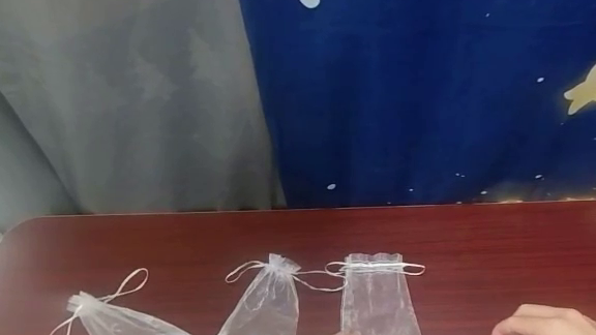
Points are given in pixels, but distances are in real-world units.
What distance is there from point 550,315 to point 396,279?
20.8cm

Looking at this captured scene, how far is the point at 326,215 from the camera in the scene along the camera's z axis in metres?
0.705

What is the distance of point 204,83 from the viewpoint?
0.574 meters

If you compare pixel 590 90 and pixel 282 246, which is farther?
pixel 282 246

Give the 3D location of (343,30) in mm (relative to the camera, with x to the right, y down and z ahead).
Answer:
(46, -148, 503)

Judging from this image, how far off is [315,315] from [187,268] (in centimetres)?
18.7

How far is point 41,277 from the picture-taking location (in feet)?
2.086

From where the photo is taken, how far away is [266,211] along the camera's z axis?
2.361 feet

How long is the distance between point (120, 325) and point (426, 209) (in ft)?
1.434

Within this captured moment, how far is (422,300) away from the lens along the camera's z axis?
56.9cm

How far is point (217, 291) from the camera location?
599mm

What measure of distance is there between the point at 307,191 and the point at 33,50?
36.1cm

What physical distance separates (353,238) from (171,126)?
0.282 meters

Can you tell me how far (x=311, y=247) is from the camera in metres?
0.647

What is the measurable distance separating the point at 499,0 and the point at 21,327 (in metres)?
0.648

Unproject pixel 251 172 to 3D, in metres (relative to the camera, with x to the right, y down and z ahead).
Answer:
(-0.061, 0.009, 0.658)

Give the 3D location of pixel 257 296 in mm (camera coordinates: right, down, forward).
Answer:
(-47, 162, 542)

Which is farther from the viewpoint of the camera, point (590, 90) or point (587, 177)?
point (587, 177)

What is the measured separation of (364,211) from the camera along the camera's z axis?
703 mm

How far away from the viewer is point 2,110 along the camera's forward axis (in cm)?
67.4
